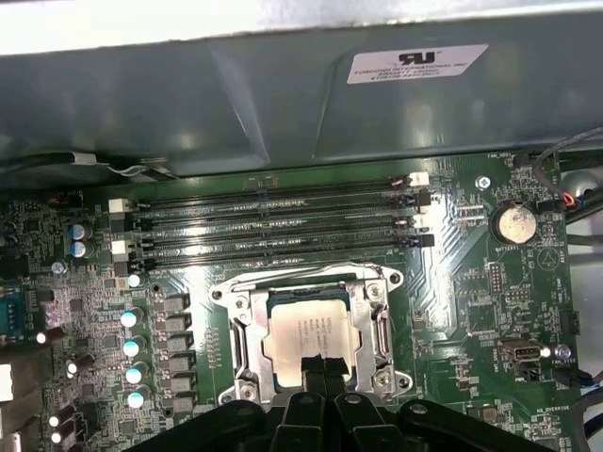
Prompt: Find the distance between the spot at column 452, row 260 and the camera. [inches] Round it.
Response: 8in

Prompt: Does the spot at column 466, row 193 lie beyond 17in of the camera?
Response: no

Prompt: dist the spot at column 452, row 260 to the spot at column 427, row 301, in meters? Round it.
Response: 0.03m

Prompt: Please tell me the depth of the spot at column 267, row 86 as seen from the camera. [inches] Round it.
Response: 4in

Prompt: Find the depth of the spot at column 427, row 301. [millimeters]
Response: 200mm

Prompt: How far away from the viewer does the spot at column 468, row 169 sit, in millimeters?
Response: 201mm

